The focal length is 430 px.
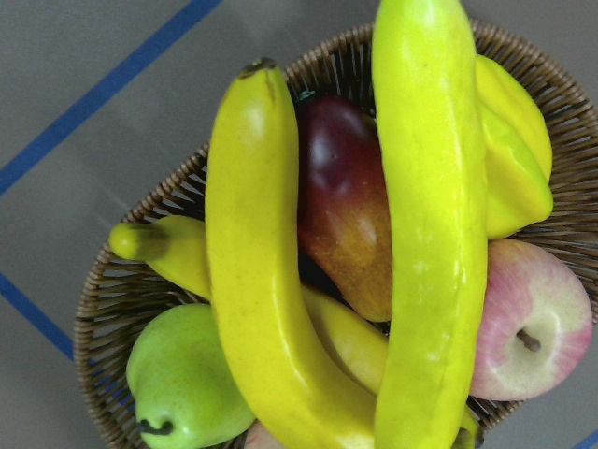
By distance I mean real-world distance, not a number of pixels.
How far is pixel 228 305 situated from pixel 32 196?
14.7 cm

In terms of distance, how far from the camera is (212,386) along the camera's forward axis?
7.68 inches

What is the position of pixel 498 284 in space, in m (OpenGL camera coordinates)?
(0.090, -0.028, -0.195)

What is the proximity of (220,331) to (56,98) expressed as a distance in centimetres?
15.8

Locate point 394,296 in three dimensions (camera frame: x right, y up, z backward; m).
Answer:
(0.039, -0.030, -0.177)

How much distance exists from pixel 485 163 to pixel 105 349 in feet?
0.691

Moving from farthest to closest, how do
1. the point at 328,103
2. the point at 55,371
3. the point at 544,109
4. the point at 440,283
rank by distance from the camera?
1. the point at 55,371
2. the point at 544,109
3. the point at 328,103
4. the point at 440,283

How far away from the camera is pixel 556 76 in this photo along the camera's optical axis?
0.687 feet

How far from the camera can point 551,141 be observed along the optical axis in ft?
0.760

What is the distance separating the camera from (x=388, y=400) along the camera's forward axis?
179 mm

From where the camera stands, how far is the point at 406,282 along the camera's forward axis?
0.172 metres

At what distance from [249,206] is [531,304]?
0.440 ft

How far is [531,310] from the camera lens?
19.5 cm

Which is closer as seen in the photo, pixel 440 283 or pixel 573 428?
pixel 440 283

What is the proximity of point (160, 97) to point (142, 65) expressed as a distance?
19mm

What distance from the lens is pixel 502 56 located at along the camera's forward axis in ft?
0.681

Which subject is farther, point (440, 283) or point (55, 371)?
point (55, 371)

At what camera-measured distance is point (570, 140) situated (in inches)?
8.98

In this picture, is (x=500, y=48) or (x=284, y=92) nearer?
(x=284, y=92)

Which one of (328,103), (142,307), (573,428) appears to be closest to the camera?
(328,103)

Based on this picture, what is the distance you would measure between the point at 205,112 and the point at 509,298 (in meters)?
0.183

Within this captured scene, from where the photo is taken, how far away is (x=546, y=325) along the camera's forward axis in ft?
0.654

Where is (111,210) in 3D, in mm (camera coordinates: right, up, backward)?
(-109, 7, -250)
